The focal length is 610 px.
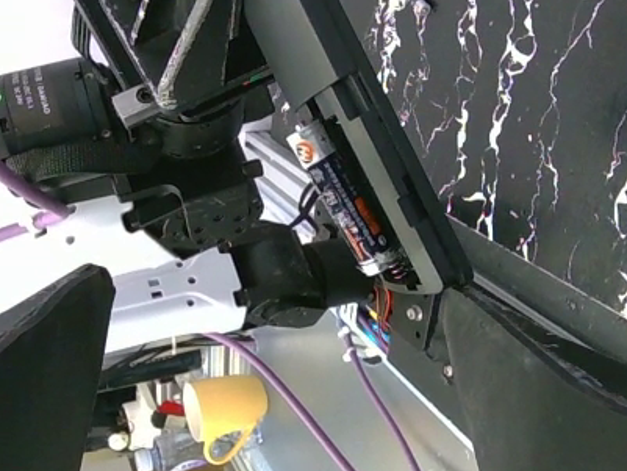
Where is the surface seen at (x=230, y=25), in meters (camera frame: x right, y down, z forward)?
(-0.022, -0.056, 0.160)

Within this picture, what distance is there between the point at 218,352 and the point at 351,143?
36.35 inches

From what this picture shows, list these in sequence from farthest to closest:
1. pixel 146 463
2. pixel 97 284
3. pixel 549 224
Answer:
pixel 146 463 > pixel 549 224 > pixel 97 284

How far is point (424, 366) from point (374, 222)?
1.347 feet

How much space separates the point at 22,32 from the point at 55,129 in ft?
1.510

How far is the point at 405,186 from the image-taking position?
140mm

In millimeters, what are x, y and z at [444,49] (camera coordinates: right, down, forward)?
(100, -143, 470)

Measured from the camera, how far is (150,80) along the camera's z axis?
0.184 m

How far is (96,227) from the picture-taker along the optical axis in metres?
0.331

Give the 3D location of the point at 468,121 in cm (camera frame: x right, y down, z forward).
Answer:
(11.4, -8.5, 45.9)

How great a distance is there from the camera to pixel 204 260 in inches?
19.17

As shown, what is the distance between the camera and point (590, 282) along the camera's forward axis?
1.271 feet

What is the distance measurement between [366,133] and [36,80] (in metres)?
0.187

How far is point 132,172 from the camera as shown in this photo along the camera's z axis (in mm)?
289

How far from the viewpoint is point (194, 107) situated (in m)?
0.196

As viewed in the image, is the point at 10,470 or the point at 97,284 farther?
the point at 97,284

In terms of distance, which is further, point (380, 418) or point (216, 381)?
point (216, 381)

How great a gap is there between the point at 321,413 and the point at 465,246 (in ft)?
1.117

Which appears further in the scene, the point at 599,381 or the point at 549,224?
the point at 549,224

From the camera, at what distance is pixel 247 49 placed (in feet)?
0.608

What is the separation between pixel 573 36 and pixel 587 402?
344 millimetres

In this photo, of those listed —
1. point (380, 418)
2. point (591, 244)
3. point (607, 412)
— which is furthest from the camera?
point (380, 418)

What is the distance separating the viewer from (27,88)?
258 millimetres
